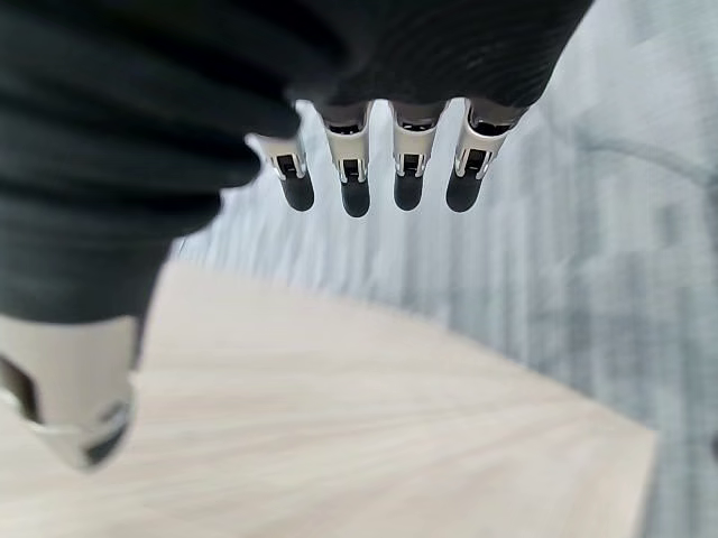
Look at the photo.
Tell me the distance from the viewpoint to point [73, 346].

7.3 centimeters.

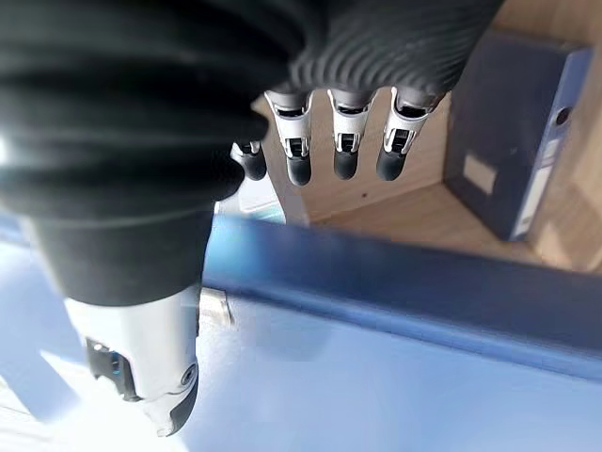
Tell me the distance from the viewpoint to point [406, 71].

7.1 centimeters.

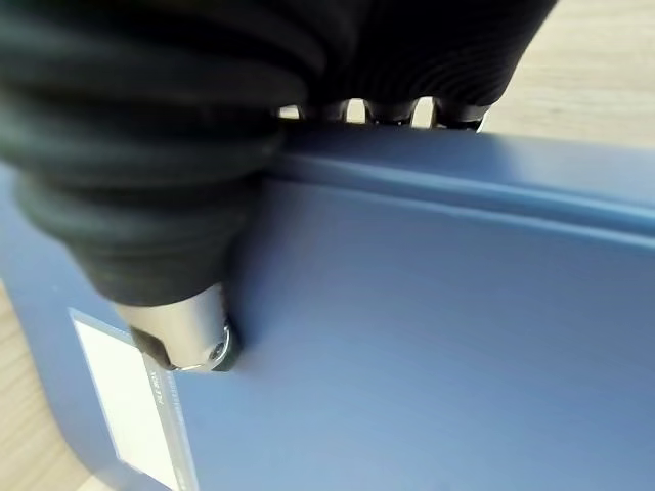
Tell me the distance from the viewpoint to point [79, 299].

12.9 centimeters.

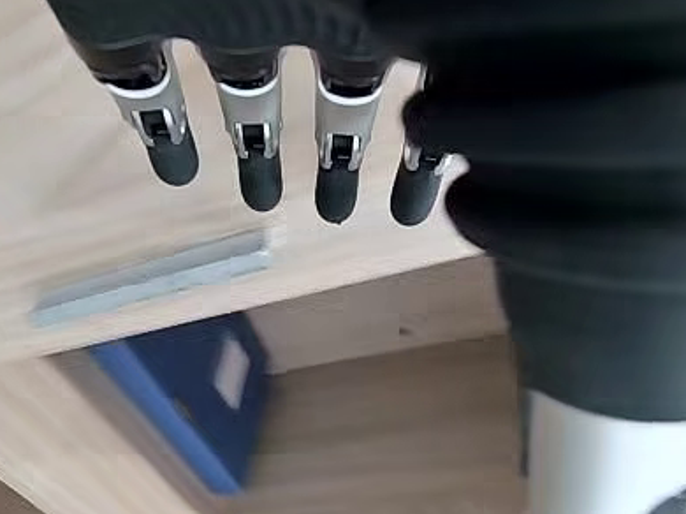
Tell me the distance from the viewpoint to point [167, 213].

20.0 centimeters.

